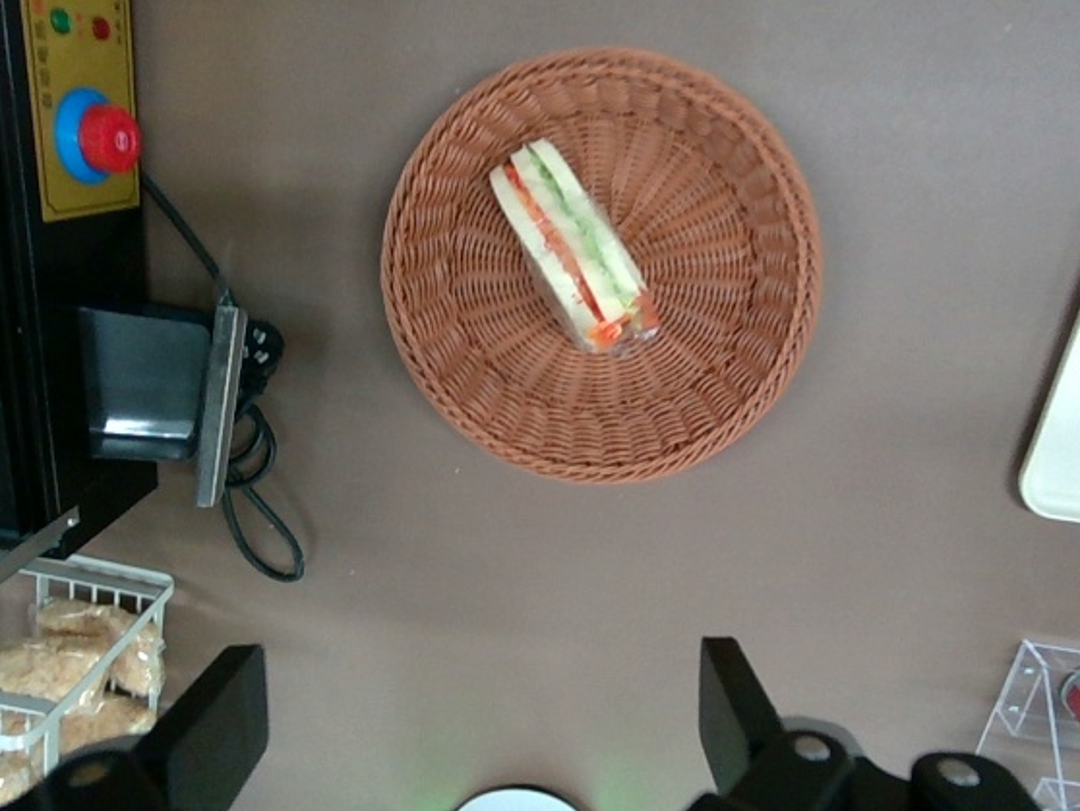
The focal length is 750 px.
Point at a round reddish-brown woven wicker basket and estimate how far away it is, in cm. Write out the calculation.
Pixel: (730, 378)
Endpoints: (380, 267), (821, 267)
Apparent size = 821 - 380 = 441 px
Actual size ≈ 29.2 cm
Distance = focal length × actual size / apparent size = 750 × 29.2 / 441 = 49.7 cm
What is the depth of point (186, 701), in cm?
11.7
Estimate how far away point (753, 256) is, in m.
0.532
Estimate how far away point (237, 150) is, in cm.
53.7
